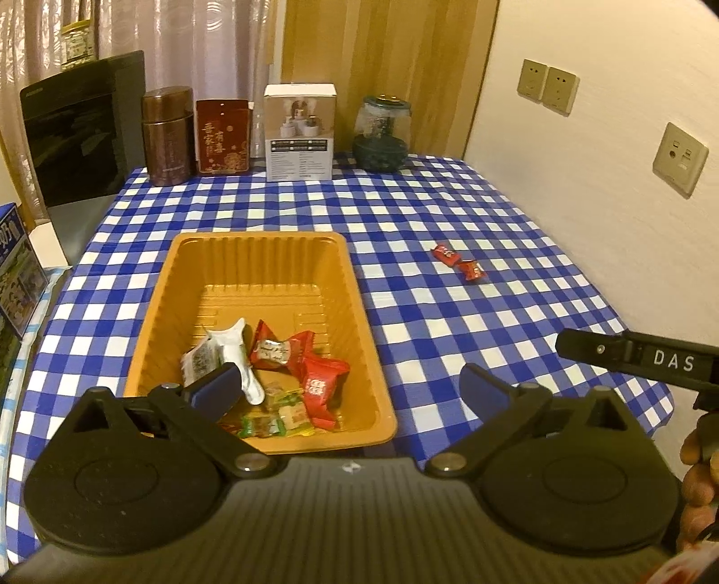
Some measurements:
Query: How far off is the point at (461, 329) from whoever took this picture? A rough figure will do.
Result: The picture puts the point at (461, 329) at a depth of 40cm.
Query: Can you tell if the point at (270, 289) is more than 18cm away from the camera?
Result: Yes
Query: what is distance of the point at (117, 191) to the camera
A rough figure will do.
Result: From the viewpoint of this photo, the point at (117, 191) is 73cm away.
